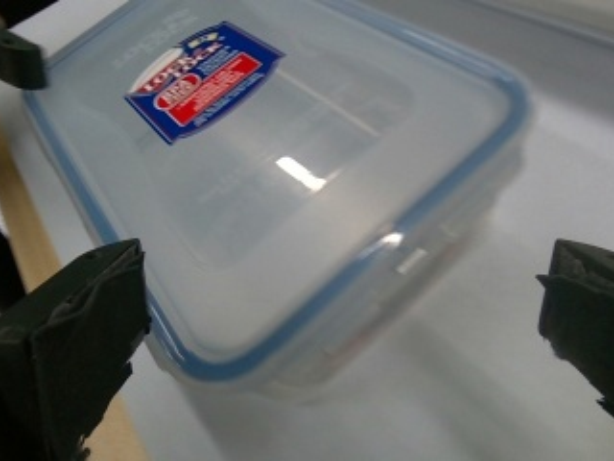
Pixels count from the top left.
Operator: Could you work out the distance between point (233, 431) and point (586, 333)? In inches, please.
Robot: About 5.1 inches apart.
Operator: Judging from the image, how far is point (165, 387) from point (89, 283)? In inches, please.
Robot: Looks like 4.8 inches.
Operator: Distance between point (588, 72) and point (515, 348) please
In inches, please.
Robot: That's roughly 5.4 inches.
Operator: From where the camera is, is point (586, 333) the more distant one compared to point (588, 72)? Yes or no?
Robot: no
